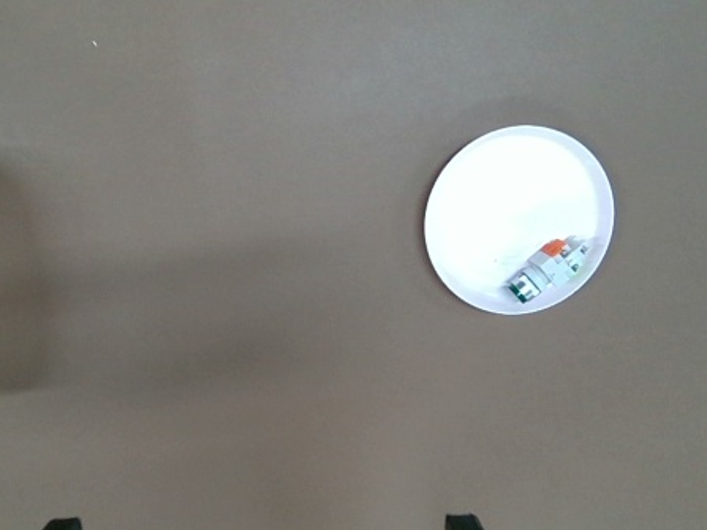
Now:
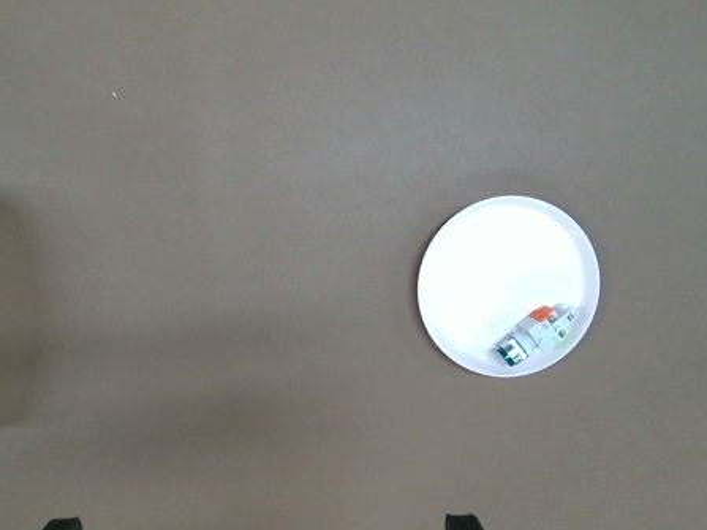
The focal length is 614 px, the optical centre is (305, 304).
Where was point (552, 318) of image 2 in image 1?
[565, 252]
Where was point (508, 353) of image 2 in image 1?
[520, 290]
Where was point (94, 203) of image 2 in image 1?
[85, 160]
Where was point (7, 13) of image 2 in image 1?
out of view
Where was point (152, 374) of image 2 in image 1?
[161, 330]
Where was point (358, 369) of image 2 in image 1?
[367, 313]
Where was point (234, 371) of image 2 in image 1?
[243, 322]
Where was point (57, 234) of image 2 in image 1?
[51, 195]
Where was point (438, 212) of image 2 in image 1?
[444, 147]
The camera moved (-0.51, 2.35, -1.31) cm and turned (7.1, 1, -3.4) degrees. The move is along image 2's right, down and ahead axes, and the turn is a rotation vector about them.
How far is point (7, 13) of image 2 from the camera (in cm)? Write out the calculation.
Same point in image 1: out of view, so can't triangulate
Depth by eye ≈ 60.5 cm
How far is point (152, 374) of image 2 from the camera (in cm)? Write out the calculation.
Same point in image 1: (161, 330)
Lens distortion: small
With the camera's turn undone = (161, 330) rotated by (-7.1, -1, 3.4) degrees = (144, 398)
Disparity in y = 398 - 374 = 24 px
Pixels from centre = 398 - 304 = 94 px
Depth = (focal length × move down - pixels from centre × move ahead) / disparity = (614 × 2.35 - 94 × (-1.31)) / 24 = (1442.9 - (-123.14)) / 24 = 1566.04 / 24 = 65.3 cm
